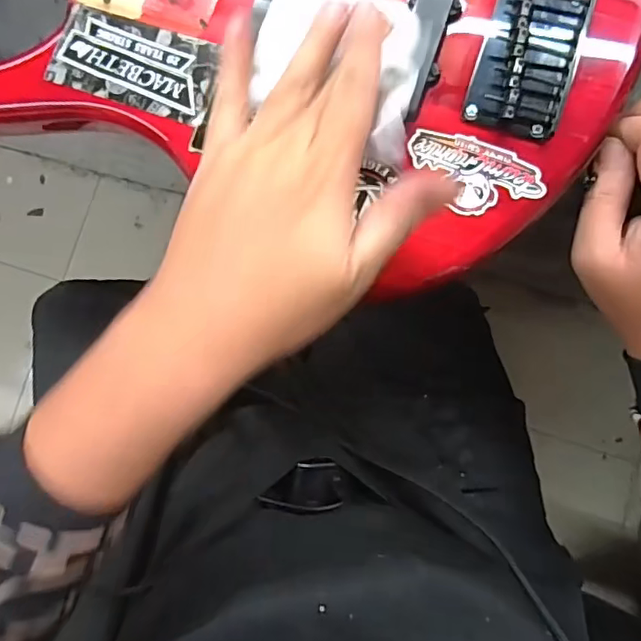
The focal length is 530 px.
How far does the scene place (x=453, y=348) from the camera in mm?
494

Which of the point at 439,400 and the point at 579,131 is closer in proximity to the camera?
the point at 579,131

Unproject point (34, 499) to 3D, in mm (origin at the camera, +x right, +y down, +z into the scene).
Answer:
(-133, 79, 269)

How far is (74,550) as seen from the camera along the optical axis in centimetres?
28.4

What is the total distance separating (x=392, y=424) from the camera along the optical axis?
48.7 cm

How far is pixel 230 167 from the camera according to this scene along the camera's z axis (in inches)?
9.81

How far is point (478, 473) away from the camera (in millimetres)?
463

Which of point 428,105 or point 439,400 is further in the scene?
point 439,400

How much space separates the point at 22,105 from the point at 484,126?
274 millimetres

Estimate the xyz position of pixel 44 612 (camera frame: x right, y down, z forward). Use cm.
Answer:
(-13.9, 14.2, 30.1)

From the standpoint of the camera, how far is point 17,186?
1.181 m

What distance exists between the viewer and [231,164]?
249mm

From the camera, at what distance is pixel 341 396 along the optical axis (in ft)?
1.692

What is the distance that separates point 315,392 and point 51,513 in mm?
292

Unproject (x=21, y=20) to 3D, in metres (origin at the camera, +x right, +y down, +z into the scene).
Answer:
(-0.216, -0.219, 0.361)

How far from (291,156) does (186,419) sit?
0.426ft

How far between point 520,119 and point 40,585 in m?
0.335

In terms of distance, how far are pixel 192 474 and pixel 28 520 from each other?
0.762 feet

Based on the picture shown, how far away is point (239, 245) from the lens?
235 millimetres

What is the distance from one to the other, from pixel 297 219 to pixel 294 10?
0.134 metres
